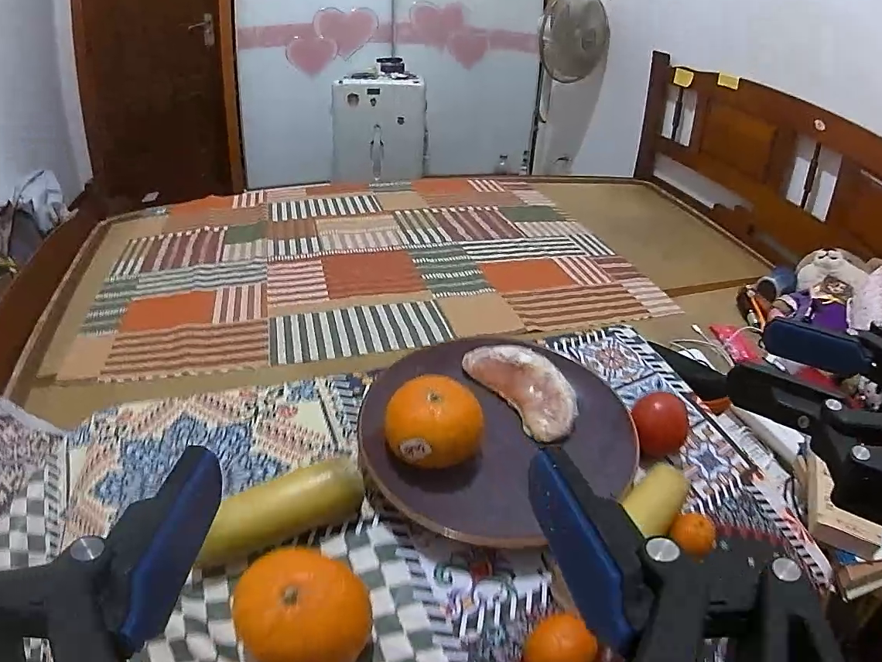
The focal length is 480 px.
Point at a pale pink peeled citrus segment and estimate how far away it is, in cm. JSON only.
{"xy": [523, 389], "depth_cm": 33.9}
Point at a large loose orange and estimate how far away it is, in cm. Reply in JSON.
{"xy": [302, 610], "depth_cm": 17.8}
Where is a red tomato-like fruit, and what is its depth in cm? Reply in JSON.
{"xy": [662, 422], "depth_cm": 28.6}
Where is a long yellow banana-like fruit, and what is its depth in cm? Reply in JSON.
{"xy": [283, 509], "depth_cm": 25.0}
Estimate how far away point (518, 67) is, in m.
1.996
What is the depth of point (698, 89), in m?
1.174
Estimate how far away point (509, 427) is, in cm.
32.6
